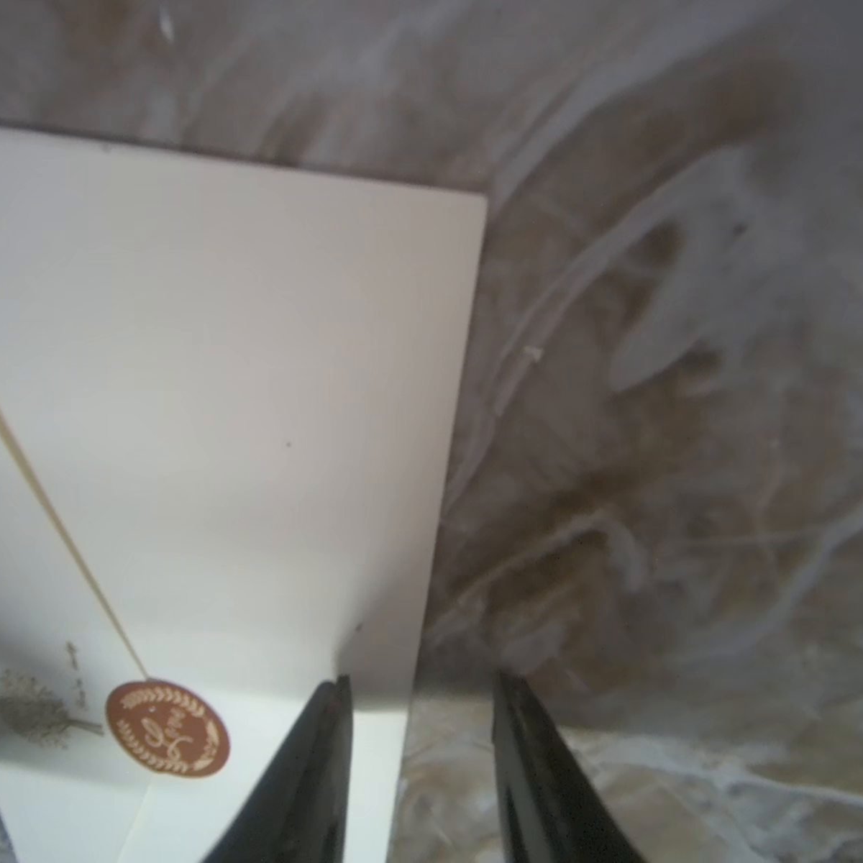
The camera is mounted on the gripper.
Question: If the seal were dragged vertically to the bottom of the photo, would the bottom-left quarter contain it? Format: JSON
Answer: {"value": "yes"}

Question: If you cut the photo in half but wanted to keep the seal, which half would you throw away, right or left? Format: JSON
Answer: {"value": "right"}

